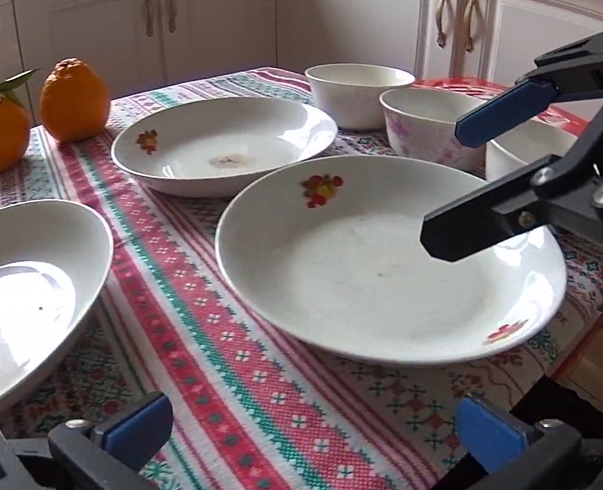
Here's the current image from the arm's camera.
> So how far away from us is point (x=303, y=263) in this picture?
approximately 0.244m
> Point (x=112, y=275) — depth?
approximately 0.243m
> distance camera point (x=287, y=17)
approximately 1.209m
> Estimate, in the real 3D scene, the distance from point (x=112, y=275) to point (x=255, y=40).
approximately 1.187m
